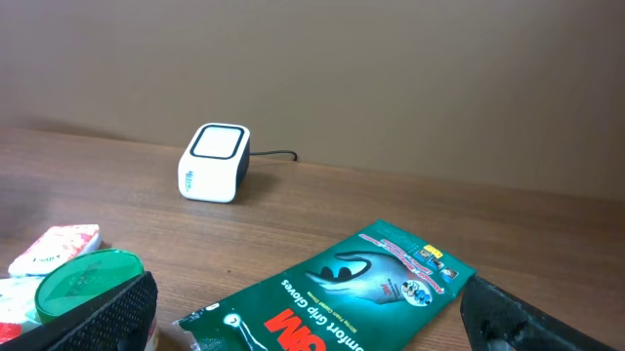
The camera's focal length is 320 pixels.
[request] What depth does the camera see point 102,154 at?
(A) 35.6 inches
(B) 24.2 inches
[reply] B
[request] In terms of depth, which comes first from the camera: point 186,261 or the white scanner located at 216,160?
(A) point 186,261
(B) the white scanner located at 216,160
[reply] A
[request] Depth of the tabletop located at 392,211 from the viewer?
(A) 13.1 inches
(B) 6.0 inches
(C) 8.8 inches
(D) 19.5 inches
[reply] D
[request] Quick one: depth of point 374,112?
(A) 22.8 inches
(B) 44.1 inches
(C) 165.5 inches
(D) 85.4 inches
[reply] A
